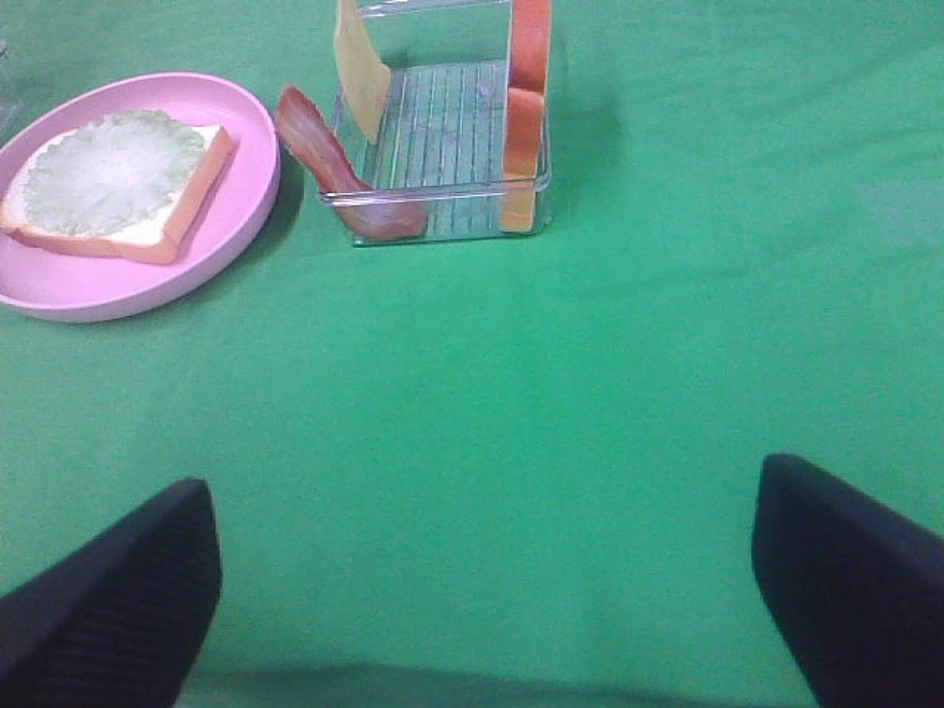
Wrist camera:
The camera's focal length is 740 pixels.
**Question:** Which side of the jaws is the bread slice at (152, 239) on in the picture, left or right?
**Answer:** Left.

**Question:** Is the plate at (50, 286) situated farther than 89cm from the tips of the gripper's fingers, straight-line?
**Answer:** No.

